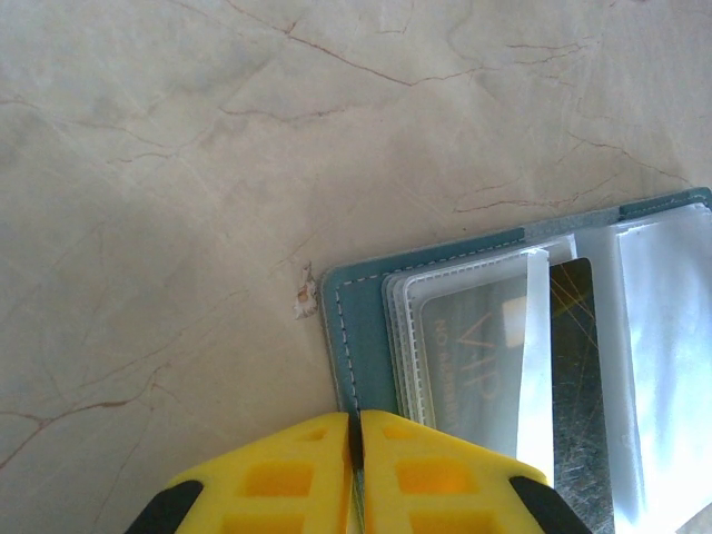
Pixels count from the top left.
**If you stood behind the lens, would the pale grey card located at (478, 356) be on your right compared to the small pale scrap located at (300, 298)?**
yes

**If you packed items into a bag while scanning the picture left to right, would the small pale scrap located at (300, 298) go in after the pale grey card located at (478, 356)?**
no

